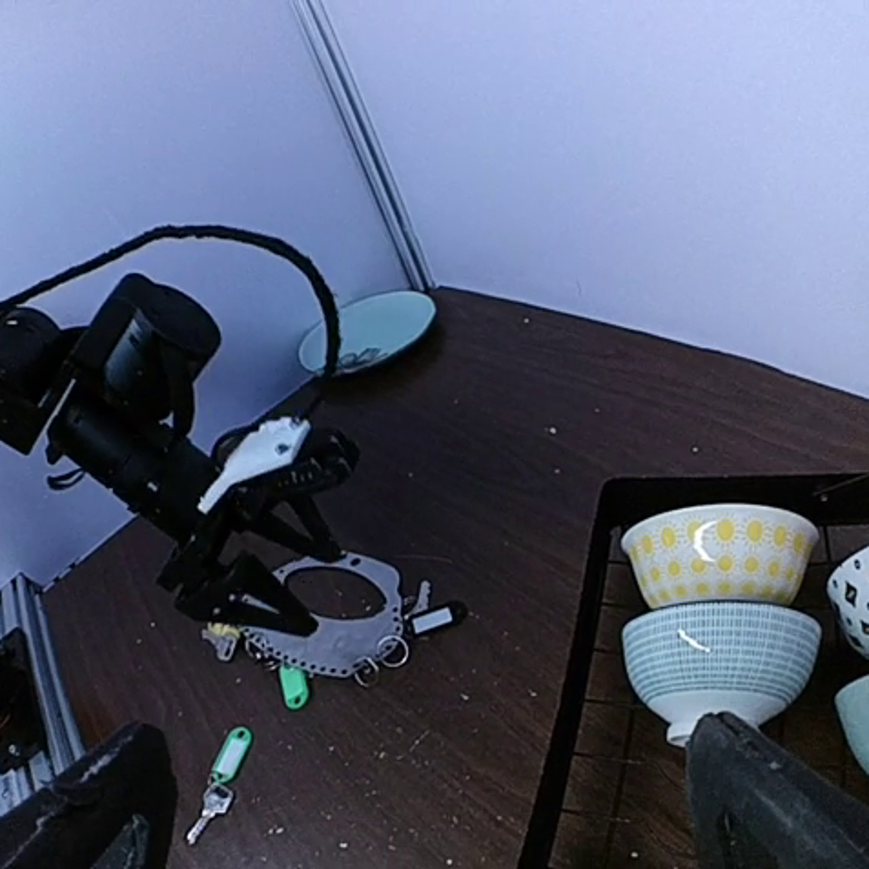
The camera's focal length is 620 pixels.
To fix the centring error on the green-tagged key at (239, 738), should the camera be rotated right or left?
Left
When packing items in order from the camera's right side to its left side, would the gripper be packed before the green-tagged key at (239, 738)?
Yes
